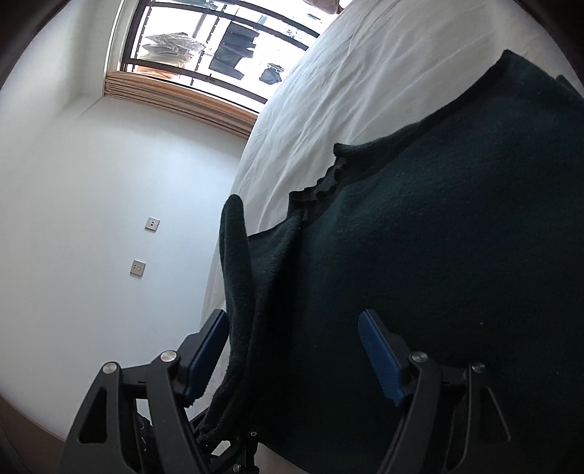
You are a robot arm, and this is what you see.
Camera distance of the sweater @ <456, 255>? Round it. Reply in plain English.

The distance between the lens and the sweater @ <456, 255> is 4 inches.

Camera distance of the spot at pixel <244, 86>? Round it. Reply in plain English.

The distance between the lens and the spot at pixel <244, 86> is 76 inches.

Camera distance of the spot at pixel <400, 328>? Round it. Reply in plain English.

The distance between the lens and the spot at pixel <400, 328> is 4 inches.

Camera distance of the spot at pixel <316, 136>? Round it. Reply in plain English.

The distance between the lens and the spot at pixel <316, 136> is 13 inches.

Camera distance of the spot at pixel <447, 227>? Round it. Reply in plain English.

The distance between the lens and the spot at pixel <447, 227> is 4 inches.

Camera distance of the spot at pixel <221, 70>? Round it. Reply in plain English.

The distance between the lens and the spot at pixel <221, 70> is 68 inches.

